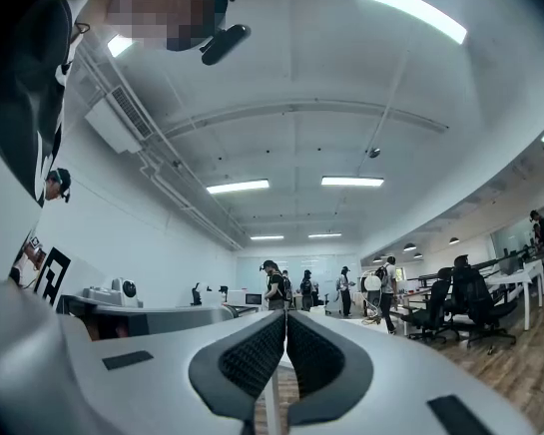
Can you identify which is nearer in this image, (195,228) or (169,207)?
(169,207)

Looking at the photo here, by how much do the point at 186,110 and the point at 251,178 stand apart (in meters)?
2.082

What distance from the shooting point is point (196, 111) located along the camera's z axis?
1.913 m

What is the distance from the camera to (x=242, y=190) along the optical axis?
4.182 m

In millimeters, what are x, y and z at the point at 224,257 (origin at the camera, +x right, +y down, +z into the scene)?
(-1789, 1464, 5313)

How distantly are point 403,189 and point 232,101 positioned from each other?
13.424 ft

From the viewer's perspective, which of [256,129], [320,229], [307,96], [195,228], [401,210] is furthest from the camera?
[320,229]

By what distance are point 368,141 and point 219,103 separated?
265.9cm

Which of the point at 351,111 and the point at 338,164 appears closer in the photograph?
the point at 351,111

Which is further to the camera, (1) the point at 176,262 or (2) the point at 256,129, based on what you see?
(1) the point at 176,262

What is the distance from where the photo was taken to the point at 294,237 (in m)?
5.808

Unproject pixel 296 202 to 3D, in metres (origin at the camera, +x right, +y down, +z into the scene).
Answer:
(0.778, -0.493, 4.648)

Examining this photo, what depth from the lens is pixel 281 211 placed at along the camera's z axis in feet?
17.220

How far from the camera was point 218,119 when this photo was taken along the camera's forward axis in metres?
2.148

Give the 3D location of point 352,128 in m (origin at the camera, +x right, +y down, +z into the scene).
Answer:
(1.387, -1.632, 2.257)

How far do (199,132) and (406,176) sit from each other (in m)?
4.601

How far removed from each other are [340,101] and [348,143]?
1057 mm

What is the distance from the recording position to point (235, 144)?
2.788m

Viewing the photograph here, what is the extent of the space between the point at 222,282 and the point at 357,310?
4.916 m

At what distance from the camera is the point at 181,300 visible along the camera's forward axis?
9.915 feet

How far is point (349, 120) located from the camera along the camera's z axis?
213.1 cm

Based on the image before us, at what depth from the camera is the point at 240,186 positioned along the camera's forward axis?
105.40 inches

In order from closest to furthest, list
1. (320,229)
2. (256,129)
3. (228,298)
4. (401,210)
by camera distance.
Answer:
(228,298)
(256,129)
(401,210)
(320,229)
